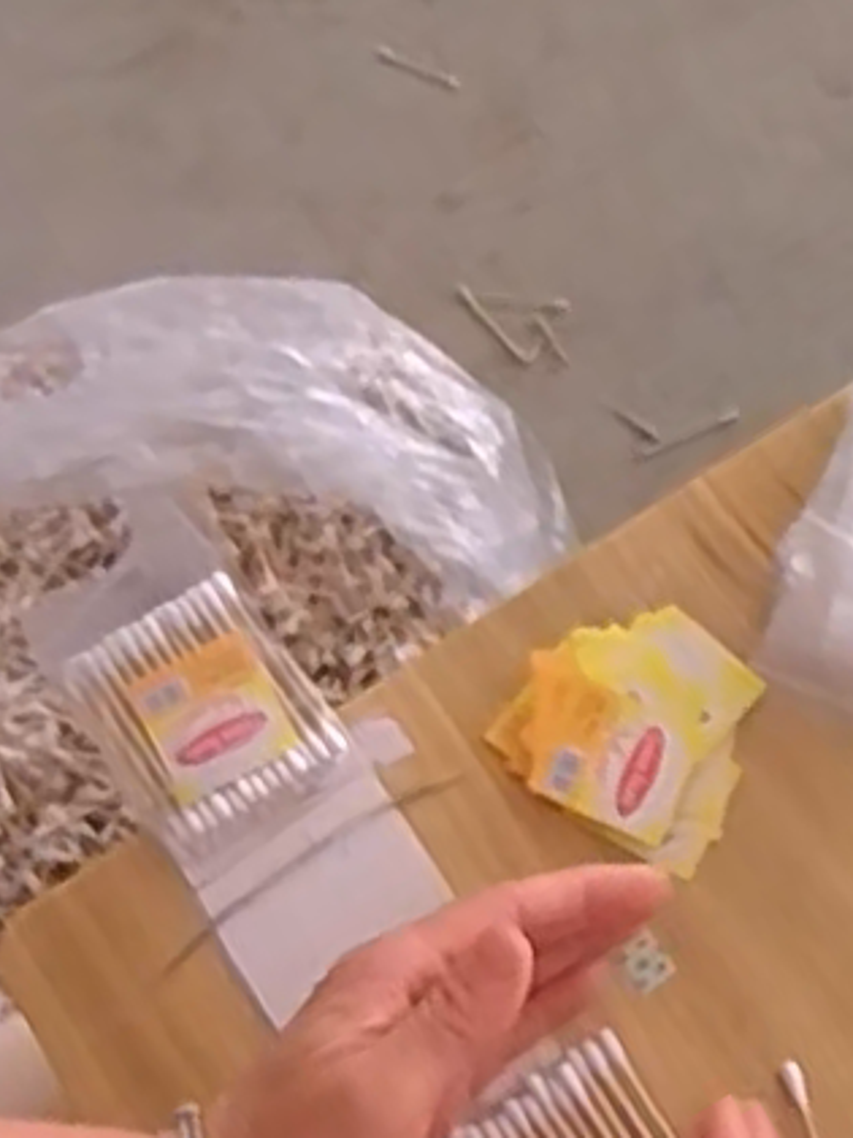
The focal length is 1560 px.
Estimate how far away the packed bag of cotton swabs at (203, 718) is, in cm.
46.2
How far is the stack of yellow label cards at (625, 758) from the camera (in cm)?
46.1
